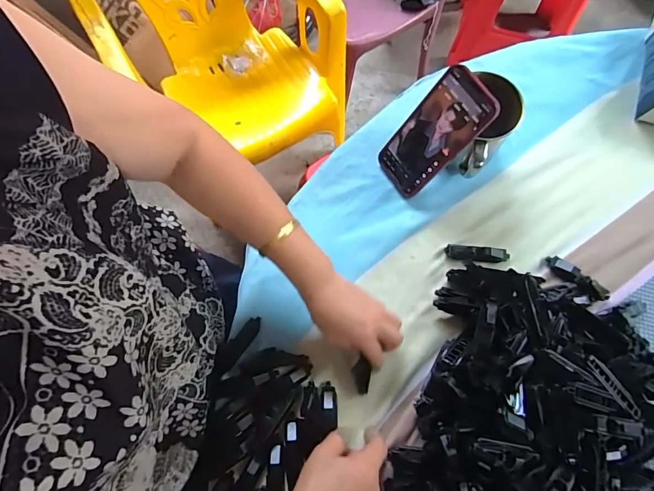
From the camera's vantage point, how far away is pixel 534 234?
52.8 centimetres

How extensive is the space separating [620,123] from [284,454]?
0.640 m

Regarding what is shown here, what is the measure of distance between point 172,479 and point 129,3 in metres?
1.592

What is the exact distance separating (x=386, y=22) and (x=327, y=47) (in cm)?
23.2

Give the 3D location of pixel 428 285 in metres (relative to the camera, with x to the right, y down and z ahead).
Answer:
(0.130, 0.051, 0.505)

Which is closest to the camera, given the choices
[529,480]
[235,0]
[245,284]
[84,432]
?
[84,432]

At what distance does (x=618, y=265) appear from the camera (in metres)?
0.506

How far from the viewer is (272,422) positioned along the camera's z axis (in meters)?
0.452

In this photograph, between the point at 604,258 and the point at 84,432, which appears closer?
the point at 84,432

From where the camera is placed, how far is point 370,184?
549 mm

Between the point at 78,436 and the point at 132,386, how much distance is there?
0.122 feet

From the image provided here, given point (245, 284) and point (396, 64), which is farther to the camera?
point (396, 64)

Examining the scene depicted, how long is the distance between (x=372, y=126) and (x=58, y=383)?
0.488 metres

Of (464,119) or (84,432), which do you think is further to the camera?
(464,119)

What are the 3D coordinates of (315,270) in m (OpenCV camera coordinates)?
(-0.012, 0.026, 0.414)

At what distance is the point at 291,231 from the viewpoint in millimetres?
409

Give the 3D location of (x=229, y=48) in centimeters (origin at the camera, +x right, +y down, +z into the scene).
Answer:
(-29.3, -59.4, 119.2)

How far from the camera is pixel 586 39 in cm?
61.7

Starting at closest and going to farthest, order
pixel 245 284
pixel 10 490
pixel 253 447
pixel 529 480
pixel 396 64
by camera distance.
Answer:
1. pixel 10 490
2. pixel 529 480
3. pixel 253 447
4. pixel 245 284
5. pixel 396 64

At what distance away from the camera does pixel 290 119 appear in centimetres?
108.9

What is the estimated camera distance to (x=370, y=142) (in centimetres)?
57.4

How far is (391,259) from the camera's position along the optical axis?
51.7 cm

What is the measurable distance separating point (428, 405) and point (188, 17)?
1.187m
